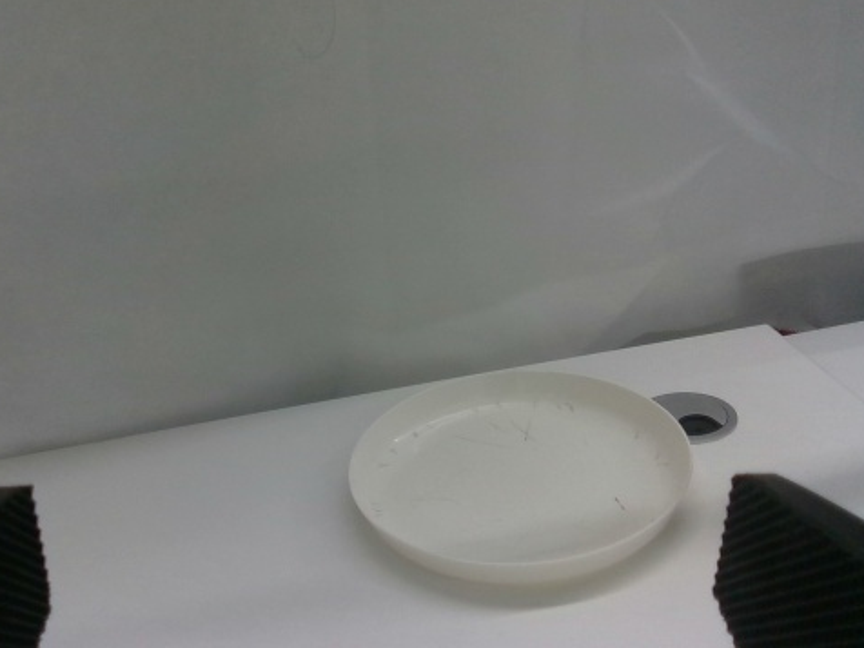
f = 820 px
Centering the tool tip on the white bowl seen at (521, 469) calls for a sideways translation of 3.5 inches right.
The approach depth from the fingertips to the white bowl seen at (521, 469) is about 12.0 inches.
